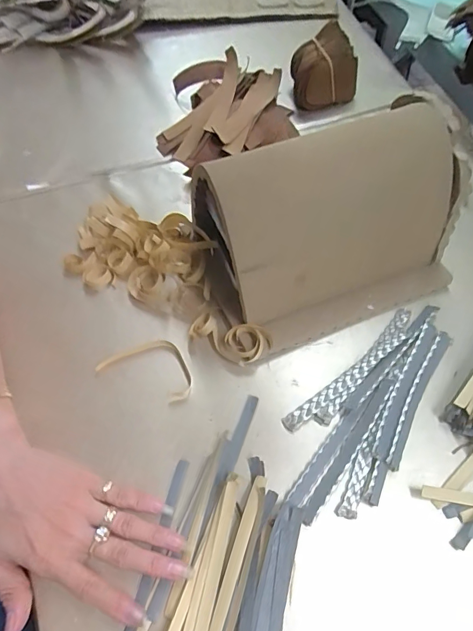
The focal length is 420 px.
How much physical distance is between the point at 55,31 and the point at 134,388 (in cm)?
51.5

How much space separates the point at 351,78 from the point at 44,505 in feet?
1.781

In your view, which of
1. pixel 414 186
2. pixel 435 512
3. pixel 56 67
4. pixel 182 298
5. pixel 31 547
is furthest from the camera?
pixel 56 67

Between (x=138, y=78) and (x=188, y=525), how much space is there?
0.539m

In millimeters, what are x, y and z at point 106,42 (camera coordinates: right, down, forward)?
(-161, -328, 613)

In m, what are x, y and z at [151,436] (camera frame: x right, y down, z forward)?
(-0.068, 0.100, 0.323)

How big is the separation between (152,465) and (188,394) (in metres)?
0.065

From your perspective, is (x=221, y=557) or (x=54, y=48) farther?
(x=54, y=48)

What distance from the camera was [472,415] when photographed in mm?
308

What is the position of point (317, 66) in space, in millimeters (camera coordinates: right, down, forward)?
(90, -258, 513)

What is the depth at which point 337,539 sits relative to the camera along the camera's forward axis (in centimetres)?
27.8

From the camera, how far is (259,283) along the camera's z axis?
1.111 feet

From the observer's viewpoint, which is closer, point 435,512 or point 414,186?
point 435,512

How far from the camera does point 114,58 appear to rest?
609 millimetres

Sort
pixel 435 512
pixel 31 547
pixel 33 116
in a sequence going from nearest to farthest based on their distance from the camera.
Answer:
pixel 31 547, pixel 435 512, pixel 33 116

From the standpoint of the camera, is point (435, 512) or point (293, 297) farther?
point (293, 297)

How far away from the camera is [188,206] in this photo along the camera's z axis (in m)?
0.461

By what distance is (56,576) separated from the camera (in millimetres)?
253

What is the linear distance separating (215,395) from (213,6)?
548 mm

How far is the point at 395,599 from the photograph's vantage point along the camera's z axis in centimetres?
26.1

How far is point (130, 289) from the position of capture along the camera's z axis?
1.307ft

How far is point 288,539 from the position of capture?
10.71 inches

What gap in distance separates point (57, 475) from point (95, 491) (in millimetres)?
28
